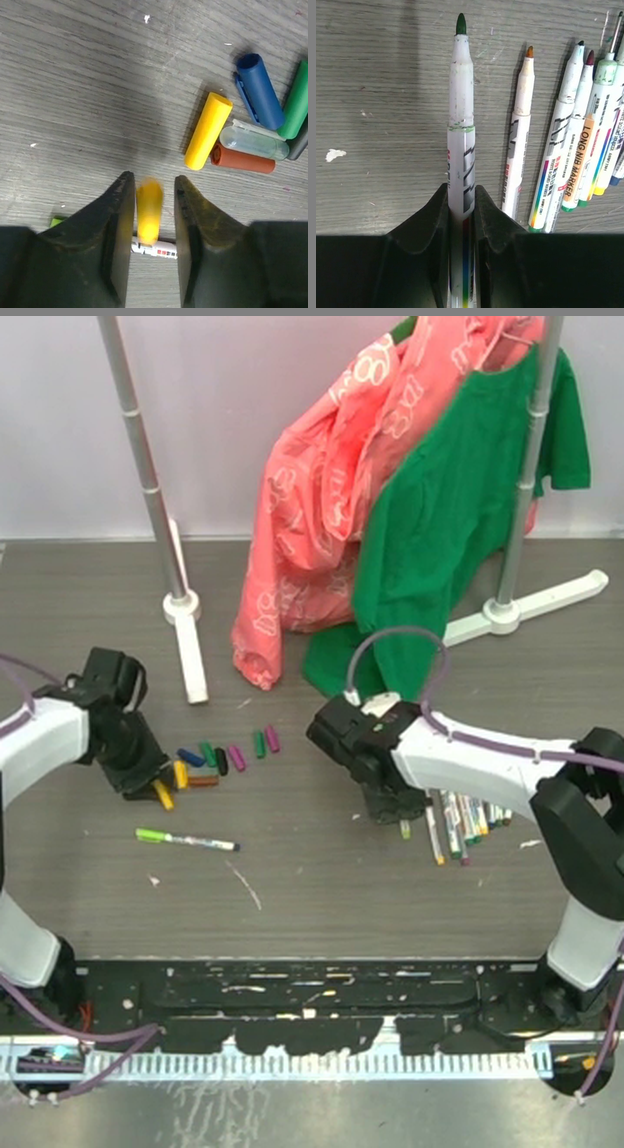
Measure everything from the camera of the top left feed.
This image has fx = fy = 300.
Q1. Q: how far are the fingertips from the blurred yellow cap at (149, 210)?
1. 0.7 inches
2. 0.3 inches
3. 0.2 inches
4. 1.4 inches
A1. 1. 0.7 inches

